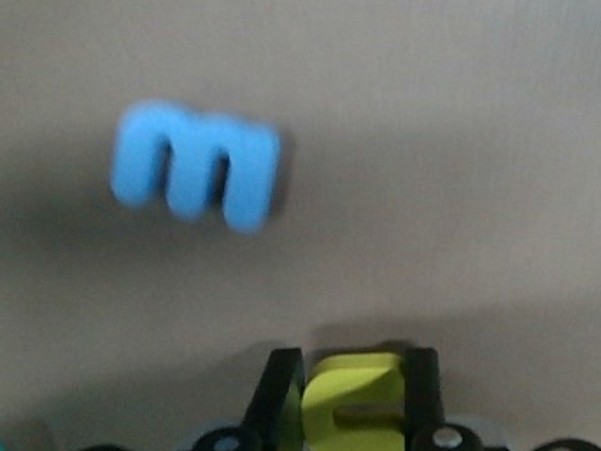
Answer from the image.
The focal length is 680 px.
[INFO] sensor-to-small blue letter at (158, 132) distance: 160 millimetres
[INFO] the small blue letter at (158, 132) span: 39 millimetres
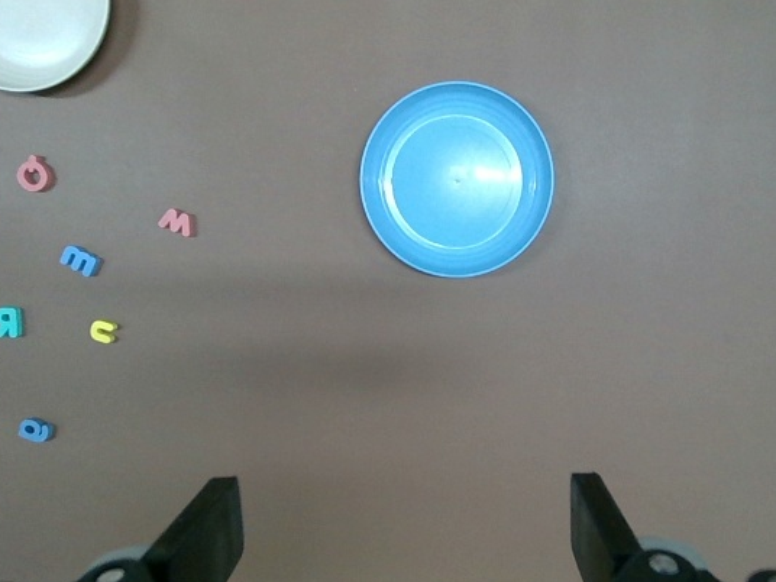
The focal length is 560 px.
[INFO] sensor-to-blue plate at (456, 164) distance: 584 millimetres
